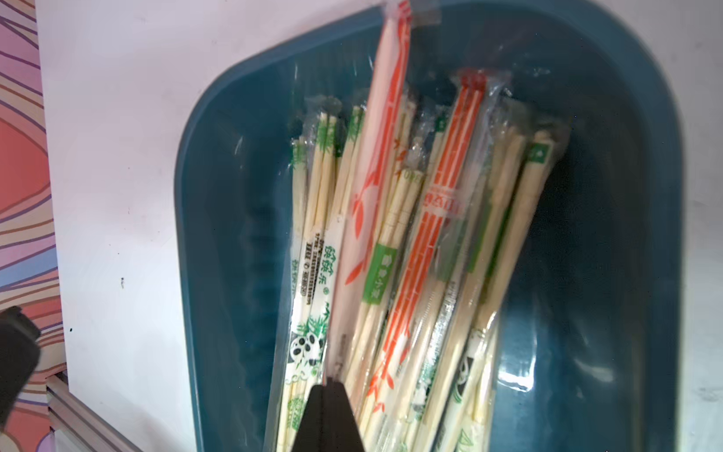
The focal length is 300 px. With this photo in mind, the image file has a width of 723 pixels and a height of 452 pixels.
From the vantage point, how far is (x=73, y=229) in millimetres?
297

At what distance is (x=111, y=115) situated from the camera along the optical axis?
251mm

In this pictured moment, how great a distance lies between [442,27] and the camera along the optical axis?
87 millimetres

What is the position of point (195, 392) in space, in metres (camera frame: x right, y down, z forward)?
(-0.085, 0.080, 0.142)

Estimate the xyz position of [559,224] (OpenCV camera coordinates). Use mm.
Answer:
(79, 0, 128)

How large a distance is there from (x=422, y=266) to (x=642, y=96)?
8.7 centimetres

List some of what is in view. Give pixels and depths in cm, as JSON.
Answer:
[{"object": "teal storage box", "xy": [205, 223], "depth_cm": 14.2}]

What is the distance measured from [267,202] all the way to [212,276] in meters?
0.05

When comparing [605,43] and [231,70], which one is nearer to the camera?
[605,43]

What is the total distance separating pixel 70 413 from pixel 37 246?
207 millimetres

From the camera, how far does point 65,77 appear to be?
0.919 ft

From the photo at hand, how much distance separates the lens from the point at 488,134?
4.82 inches

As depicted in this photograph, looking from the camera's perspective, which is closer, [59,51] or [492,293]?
[492,293]

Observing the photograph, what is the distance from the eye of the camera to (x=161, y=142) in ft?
0.74

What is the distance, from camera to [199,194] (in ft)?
0.45

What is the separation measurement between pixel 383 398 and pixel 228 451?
0.09 metres

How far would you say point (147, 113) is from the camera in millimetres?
230

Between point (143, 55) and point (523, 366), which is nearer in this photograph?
point (523, 366)
